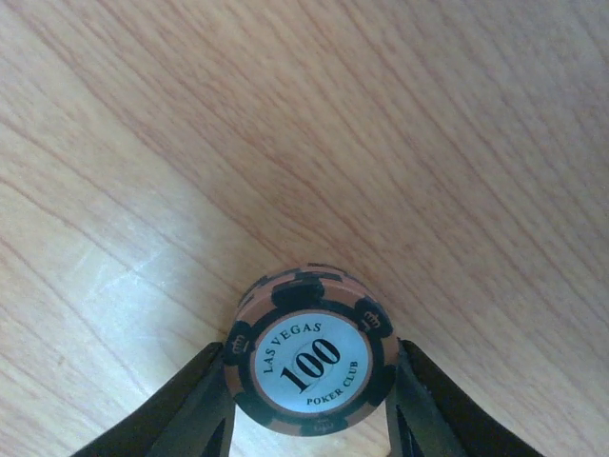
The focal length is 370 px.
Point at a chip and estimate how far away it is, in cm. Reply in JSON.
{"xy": [311, 347], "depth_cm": 8.1}
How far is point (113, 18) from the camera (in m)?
0.077
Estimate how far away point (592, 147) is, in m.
0.091
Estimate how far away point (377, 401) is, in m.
0.085
